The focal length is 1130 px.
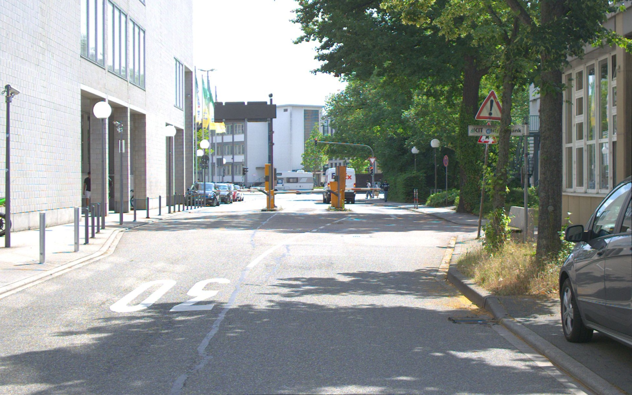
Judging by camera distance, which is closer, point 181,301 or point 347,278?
point 181,301

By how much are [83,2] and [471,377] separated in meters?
32.8

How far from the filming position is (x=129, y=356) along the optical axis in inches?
386

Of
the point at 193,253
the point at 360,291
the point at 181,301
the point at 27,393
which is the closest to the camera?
the point at 27,393

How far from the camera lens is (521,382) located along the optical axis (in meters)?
8.84

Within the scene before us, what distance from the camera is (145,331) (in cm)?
1141

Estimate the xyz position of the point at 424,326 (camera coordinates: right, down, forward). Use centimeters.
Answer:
(119, 142, 1211)

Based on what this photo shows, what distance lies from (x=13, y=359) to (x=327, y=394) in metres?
3.14

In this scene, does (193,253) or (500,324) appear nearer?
(500,324)

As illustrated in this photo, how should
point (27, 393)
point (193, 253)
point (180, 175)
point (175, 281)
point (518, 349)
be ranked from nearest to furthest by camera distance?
point (27, 393) < point (518, 349) < point (175, 281) < point (193, 253) < point (180, 175)

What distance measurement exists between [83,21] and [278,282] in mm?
25075

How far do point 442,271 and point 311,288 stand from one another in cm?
389

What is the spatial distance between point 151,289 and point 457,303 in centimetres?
435

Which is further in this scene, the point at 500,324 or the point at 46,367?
the point at 500,324

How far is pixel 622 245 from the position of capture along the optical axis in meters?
9.03

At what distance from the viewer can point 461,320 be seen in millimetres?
12794

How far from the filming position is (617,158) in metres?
25.0

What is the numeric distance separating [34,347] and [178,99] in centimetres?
5496

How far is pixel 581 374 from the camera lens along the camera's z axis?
894cm

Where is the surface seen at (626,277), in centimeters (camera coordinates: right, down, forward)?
(237, 63, 855)

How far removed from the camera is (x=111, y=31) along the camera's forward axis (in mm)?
45487

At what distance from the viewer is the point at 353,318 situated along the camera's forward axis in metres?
12.7

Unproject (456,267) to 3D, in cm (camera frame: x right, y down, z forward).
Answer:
(251, 130, 1988)
